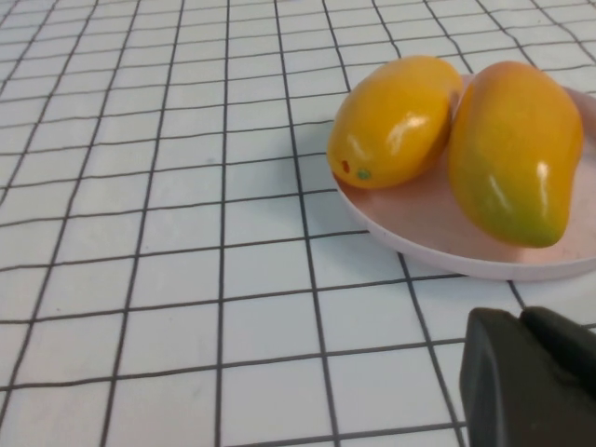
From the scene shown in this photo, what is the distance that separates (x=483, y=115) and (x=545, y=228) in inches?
2.61

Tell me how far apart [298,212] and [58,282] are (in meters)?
0.140

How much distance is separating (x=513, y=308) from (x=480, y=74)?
0.143 metres

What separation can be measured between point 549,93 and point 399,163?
3.32 inches

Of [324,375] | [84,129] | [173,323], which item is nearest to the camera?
[324,375]

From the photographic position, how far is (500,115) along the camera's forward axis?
0.280 meters

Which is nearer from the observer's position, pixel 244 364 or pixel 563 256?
pixel 244 364

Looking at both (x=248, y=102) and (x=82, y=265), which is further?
(x=248, y=102)

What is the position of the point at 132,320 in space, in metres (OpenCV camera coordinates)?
(-0.082, 0.046, 0.287)

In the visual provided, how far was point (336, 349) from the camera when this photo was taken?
10.26 inches

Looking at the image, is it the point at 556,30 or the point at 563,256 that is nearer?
the point at 563,256

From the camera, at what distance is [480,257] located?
0.291 meters

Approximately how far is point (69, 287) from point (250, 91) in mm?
218

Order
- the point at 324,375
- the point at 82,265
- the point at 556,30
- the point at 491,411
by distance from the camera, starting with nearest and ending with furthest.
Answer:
the point at 491,411
the point at 324,375
the point at 82,265
the point at 556,30

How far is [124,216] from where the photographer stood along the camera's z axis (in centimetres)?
34.8

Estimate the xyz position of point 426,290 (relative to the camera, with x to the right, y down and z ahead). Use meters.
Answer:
(0.066, 0.029, 0.281)

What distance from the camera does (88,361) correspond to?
0.889 feet

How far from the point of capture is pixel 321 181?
1.166 ft

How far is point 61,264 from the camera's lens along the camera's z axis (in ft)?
1.057

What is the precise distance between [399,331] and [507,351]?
17.6 cm

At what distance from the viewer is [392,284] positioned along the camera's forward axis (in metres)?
0.286

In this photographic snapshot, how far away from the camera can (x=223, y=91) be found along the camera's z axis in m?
0.453

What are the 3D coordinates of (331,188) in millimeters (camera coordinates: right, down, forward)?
(23, -27, 349)
